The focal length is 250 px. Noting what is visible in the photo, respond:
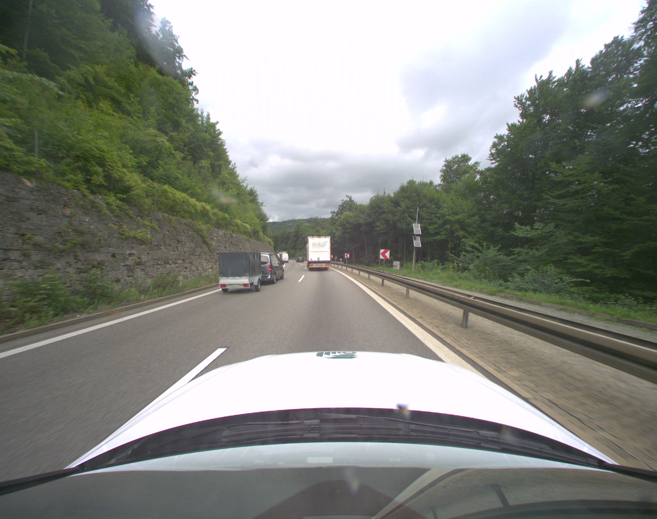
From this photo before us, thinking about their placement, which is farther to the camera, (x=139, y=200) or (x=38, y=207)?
(x=139, y=200)

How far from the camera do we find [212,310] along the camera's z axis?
9.48 meters

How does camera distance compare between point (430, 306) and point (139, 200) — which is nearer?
point (430, 306)

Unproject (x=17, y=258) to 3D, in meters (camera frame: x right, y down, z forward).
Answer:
(-7.84, 0.01, 6.10)

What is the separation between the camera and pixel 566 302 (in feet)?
33.6

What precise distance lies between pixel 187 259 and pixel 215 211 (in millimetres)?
7397

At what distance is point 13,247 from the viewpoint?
609cm

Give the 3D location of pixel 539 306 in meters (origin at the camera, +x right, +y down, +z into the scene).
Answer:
(9.23, 2.13, 10.98)

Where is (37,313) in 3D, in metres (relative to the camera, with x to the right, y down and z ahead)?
(-6.90, 1.28, 5.74)

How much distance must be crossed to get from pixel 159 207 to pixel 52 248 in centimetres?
640

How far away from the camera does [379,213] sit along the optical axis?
4491 cm

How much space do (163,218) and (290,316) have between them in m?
9.93

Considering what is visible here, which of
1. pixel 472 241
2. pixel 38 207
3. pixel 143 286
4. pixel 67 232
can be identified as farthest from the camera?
pixel 472 241

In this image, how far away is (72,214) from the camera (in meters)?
7.77

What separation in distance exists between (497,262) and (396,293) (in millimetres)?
19076

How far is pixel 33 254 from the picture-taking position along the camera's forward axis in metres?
6.44

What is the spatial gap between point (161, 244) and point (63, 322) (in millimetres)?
6409

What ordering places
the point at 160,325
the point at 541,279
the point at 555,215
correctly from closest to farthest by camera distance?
the point at 160,325
the point at 541,279
the point at 555,215

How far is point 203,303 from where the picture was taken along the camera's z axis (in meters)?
9.25

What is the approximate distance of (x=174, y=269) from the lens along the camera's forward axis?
1216cm

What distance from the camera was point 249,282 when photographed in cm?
1031

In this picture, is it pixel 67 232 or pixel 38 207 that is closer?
pixel 38 207

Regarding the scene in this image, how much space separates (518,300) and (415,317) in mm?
9495
